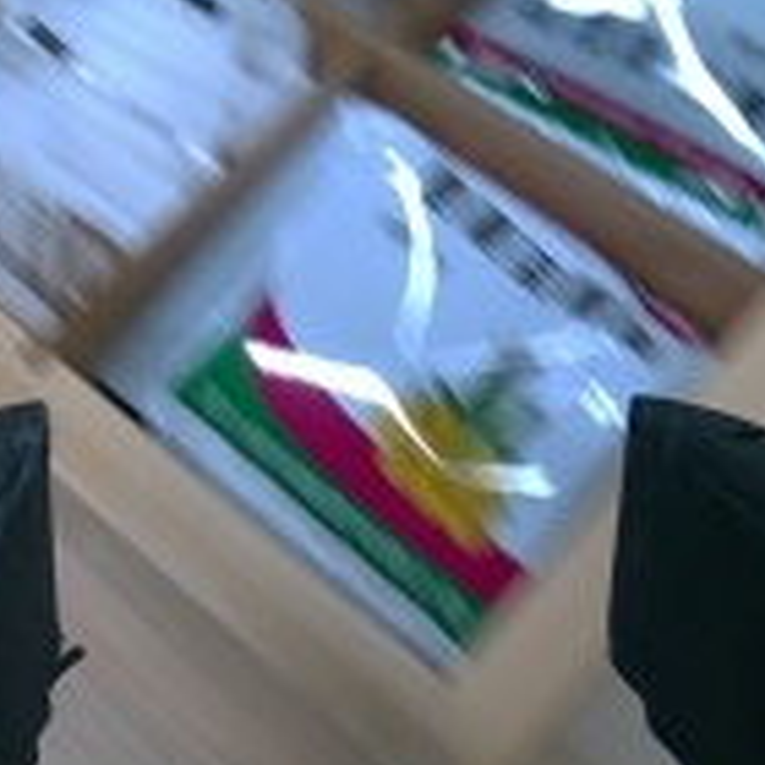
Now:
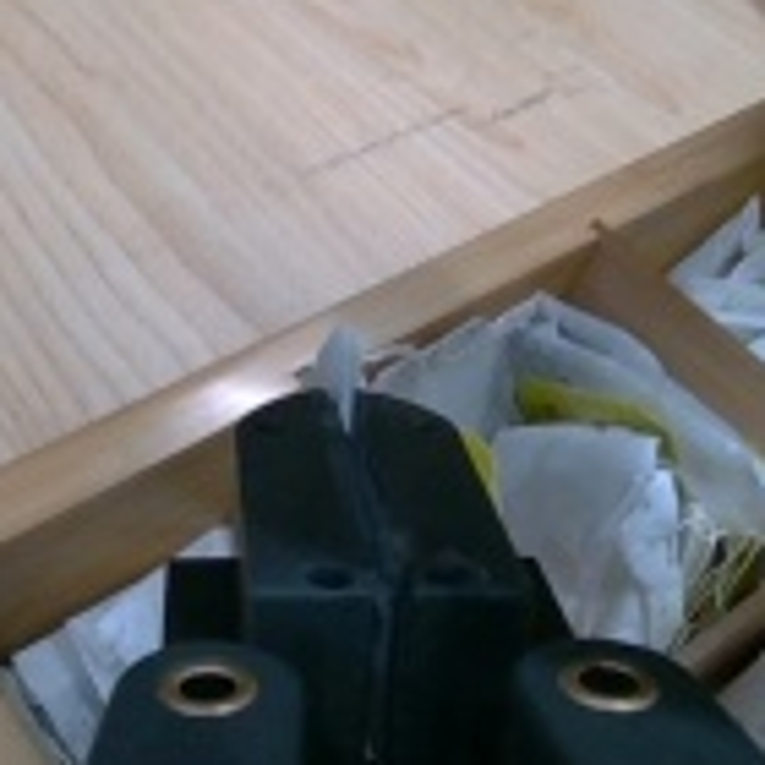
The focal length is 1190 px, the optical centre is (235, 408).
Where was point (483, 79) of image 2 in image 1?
out of view
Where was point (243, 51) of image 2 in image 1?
out of view
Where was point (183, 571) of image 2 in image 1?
on the gripper
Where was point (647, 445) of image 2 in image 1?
out of view
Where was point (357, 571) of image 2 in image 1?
on the gripper
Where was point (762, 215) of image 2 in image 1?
out of view
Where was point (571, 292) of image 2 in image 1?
out of view
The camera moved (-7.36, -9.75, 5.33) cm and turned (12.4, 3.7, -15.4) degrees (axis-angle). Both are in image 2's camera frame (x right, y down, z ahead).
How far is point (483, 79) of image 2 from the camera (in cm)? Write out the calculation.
Match in image 1: out of view, so can't triangulate
Depth by eye: about 36.5 cm
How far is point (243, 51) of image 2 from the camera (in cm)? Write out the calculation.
Match in image 1: out of view, so can't triangulate
Depth by eye: about 36.3 cm
